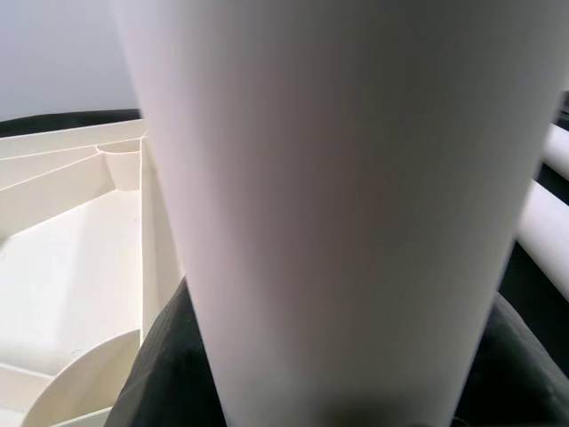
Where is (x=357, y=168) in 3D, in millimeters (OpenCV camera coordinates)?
(9, -5, 44)

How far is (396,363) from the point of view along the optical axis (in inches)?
2.42

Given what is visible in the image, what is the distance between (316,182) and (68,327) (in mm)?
208

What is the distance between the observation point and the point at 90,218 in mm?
269

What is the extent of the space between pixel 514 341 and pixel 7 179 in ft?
1.021

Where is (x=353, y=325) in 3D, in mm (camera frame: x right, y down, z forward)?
(11, 18, 56)

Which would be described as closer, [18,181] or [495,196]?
[495,196]

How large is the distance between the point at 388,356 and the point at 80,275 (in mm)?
224

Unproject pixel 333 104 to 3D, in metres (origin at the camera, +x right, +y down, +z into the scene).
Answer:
(0.006, -0.012, 0.041)

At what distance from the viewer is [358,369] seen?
0.201 feet

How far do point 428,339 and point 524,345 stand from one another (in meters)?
0.017

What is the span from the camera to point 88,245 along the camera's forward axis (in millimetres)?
249

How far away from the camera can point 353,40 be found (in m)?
0.038

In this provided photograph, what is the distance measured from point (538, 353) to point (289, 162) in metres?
0.054

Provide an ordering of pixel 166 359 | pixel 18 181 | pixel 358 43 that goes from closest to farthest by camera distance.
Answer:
pixel 358 43, pixel 166 359, pixel 18 181

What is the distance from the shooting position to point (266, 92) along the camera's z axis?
0.040m

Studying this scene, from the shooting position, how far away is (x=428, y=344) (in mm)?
60

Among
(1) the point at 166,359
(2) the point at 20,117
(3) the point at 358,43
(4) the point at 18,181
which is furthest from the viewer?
(2) the point at 20,117

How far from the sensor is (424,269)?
0.174ft

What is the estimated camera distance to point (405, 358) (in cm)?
6.1

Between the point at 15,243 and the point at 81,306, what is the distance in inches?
3.38

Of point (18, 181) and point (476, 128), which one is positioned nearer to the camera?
point (476, 128)
